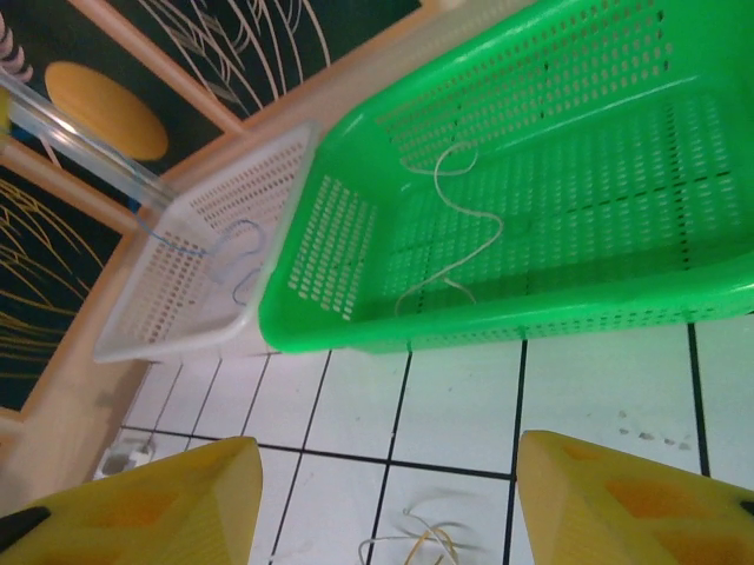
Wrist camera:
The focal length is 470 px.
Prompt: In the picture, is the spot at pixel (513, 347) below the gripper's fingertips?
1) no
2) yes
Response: 1)

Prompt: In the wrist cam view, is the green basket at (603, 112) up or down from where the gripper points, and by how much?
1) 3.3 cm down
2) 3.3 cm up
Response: 2)

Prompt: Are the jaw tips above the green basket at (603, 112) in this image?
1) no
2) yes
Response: 1)

